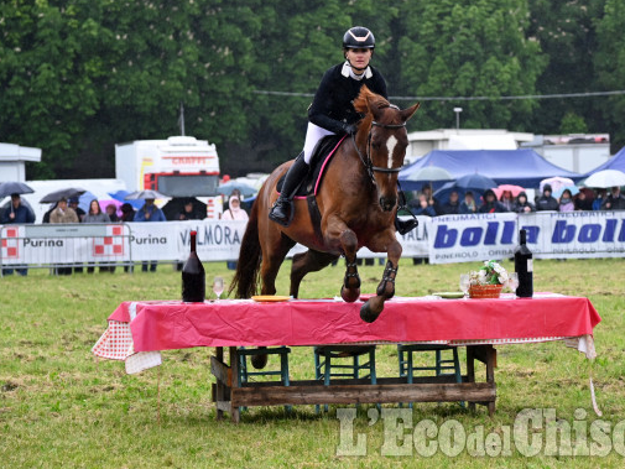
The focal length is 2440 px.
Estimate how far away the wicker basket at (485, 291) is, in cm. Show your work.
Endpoints: (468, 291), (501, 291)
True size ≈ 26.0 cm
Size in the image = 501 − 468 = 33 px
Distance from the camera = focal length × true size ÷ size in the image = 2440 × 26.0 ÷ 33 = 1922.4 cm
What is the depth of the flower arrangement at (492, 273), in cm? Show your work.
Endpoints: (469, 277), (510, 277)
True size ≈ 32.5 cm
Size in the image = 510 − 469 = 41 px
Distance from the camera = focal length × true size ÷ size in the image = 2440 × 32.5 ÷ 41 = 1934.1 cm
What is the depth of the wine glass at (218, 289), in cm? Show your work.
Endpoints: (219, 276), (216, 300)
True size ≈ 18.9 cm
Size in the image = √((219 − 216)² + (300 − 276)²) = 24 px
Distance from the camera = focal length × true size ÷ size in the image = 2440 × 18.9 ÷ 24 = 1921.5 cm
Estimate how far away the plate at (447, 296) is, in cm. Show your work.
Endpoints: (433, 295), (464, 294)
True size ≈ 24.7 cm
Size in the image = √((464 − 433)² + (295 − 294)²) = 31 px
Distance from the camera = focal length × true size ÷ size in the image = 2440 × 24.7 ÷ 31 = 1944.1 cm
